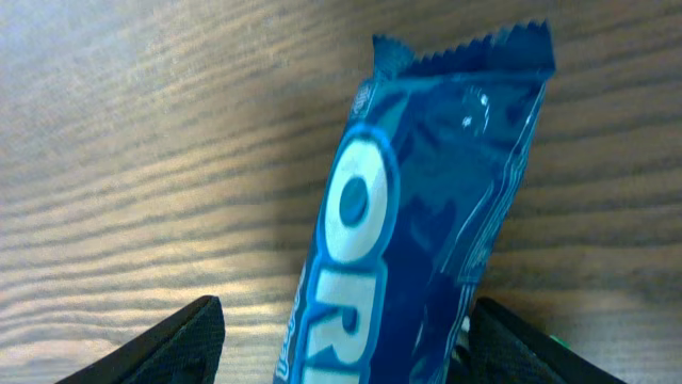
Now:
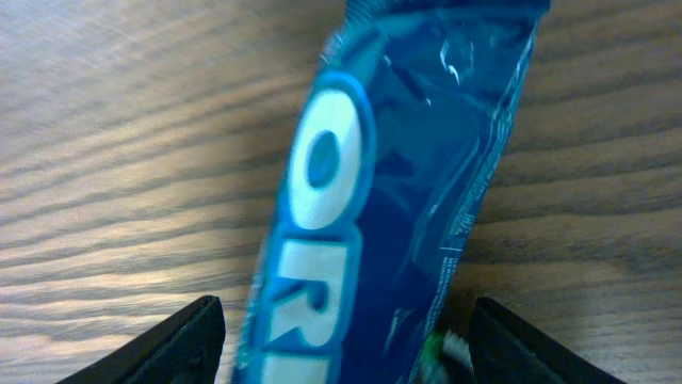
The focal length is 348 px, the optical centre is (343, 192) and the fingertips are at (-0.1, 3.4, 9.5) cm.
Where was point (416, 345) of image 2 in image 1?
[436, 365]
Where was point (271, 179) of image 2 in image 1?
[308, 208]
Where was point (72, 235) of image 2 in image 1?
[132, 252]
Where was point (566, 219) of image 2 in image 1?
[581, 250]
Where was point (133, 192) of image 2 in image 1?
[183, 215]
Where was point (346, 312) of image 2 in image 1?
[374, 334]
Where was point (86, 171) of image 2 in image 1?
[143, 196]
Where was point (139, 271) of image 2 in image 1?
[189, 286]
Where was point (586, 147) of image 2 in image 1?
[600, 183]
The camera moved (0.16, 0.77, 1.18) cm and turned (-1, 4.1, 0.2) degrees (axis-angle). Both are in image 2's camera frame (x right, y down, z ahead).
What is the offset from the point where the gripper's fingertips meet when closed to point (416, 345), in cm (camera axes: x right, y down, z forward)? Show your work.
In image 1: (436, 365)
Lens distortion: small
With the camera's turn undone = (436, 365) rotated by (1, -4.1, -0.2) degrees = (410, 354)
Shift in y = 354 - 345 = 9 px, too small to triangulate
Estimated depth ≈ 7.7 cm
Right of the camera = (x - centre x) * depth / focal length = (416 - 343) * 7.7 / 348 = 1.6 cm
Down from the camera = (y - centre y) * depth / focal length = (345 - 192) * 7.7 / 348 = 3.4 cm
From the fingertips = (right, down, depth) - fingertips = (1.6, 3.4, 7.7) - (-0.1, 3.4, 9.5) = (1.7, 0.0, -1.8) cm
Is that point where the fingertips would close? yes
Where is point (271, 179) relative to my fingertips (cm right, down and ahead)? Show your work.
In image 1: (308, 208)
Lens distortion: small
With the camera's turn undone = (308, 208) rotated by (1, -4.1, -0.2) degrees = (283, 202)
Shift in y = 202 - 179 = 23 px
Pixels from centre = 202 - 192 = 10 px
Depth = (focal length * move down - pixels from centre * move ahead) / shift = (348 * 0.77 - 10 * 1.18) / 23 = (267.96 - 11.8) / 23 = 256.16 / 23 = 11.1 cm
Right of the camera = (x - centre x) * depth / focal length = (271 - 343) * 11.1 / 348 = -2.3 cm
Down from the camera = (y - centre y) * depth / focal length = (179 - 192) * 11.1 / 348 = -0.4 cm
From the fingertips = (right, down, depth) - fingertips = (-2.3, -0.4, 11.1) - (-0.1, 3.4, 9.5) = (-2.2, -3.8, 1.6) cm
Is that point where the fingertips would close? no
